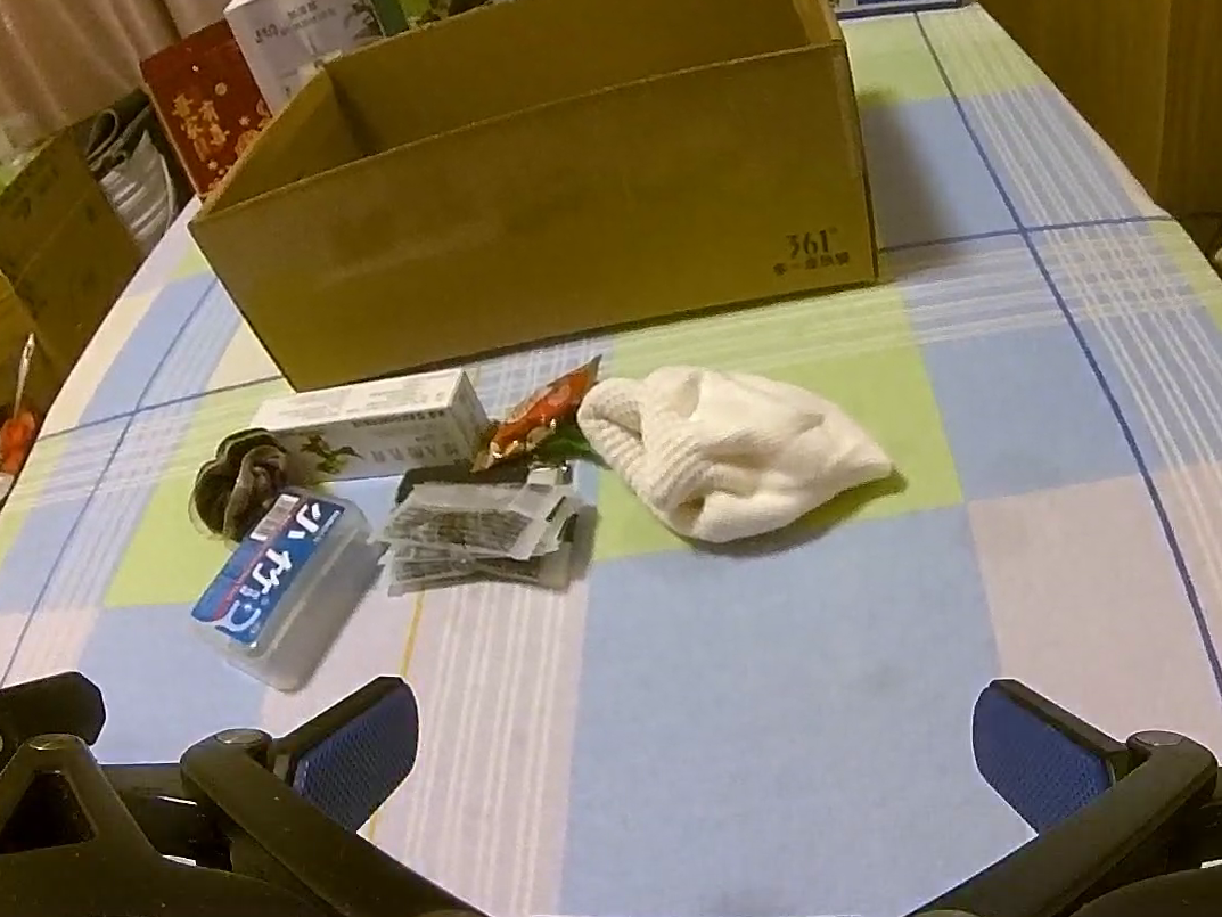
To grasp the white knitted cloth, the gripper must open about 0.064 metres.
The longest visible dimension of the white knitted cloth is 0.099 metres.
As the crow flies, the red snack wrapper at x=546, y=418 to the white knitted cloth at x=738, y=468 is 0.100 metres.
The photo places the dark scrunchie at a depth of 0.349 metres.
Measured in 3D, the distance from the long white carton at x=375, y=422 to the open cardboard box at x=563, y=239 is 0.124 metres.
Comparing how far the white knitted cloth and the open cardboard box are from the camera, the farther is the open cardboard box.
